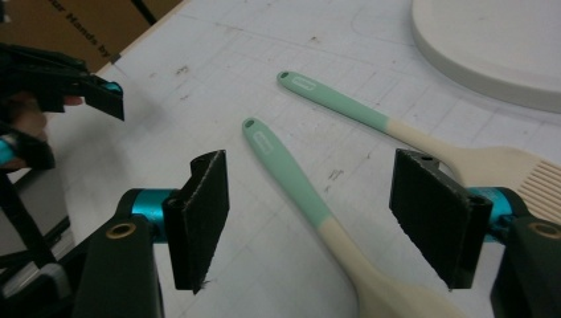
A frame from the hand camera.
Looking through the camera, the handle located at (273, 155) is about 19 cm away.
